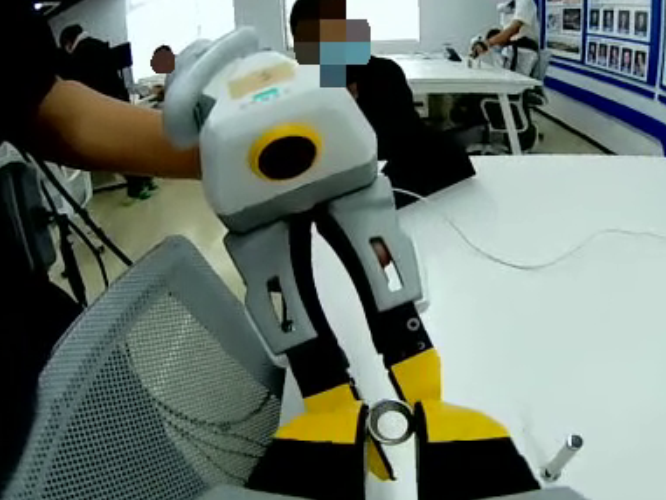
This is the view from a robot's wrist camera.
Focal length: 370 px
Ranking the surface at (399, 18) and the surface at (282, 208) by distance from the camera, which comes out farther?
The surface at (399, 18).

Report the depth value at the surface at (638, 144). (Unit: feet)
7.1 ft.

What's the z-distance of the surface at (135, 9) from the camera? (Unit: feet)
12.8 ft.

